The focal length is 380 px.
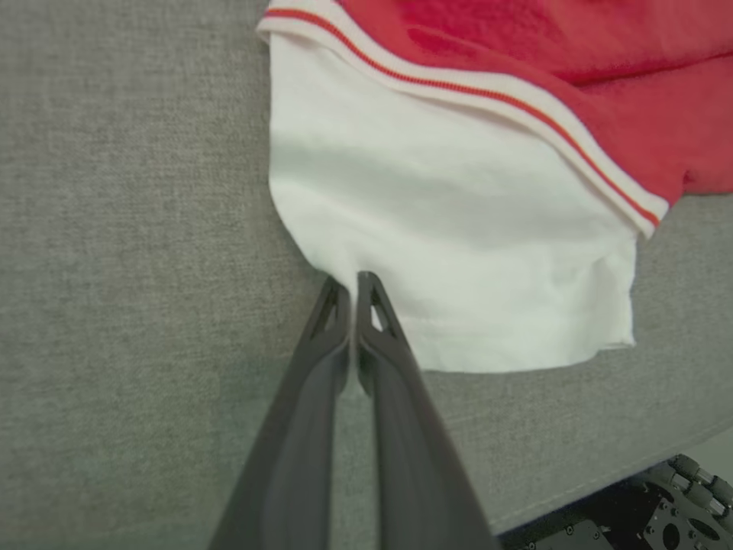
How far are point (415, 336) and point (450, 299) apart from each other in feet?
0.06

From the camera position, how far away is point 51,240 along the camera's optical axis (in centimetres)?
9.0

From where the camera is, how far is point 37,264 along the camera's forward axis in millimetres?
88

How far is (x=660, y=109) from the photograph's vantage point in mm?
164

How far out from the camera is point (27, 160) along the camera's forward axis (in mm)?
89

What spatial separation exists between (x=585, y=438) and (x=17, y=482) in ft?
0.58

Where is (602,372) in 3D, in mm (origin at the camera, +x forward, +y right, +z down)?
(146, 88, 36)

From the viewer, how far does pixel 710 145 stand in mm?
171

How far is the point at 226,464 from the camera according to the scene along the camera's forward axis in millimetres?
100

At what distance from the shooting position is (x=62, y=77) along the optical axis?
0.09 metres

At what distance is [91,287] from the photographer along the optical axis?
0.302ft

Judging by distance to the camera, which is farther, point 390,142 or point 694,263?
point 694,263

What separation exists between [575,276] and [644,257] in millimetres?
39

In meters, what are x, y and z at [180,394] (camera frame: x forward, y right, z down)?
(0.098, -0.050, 0.032)

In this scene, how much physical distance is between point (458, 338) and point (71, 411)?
11.3 cm

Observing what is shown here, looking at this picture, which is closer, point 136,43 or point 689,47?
point 136,43

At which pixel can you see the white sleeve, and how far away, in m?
[448,251], 0.128 m

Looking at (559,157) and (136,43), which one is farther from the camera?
(559,157)
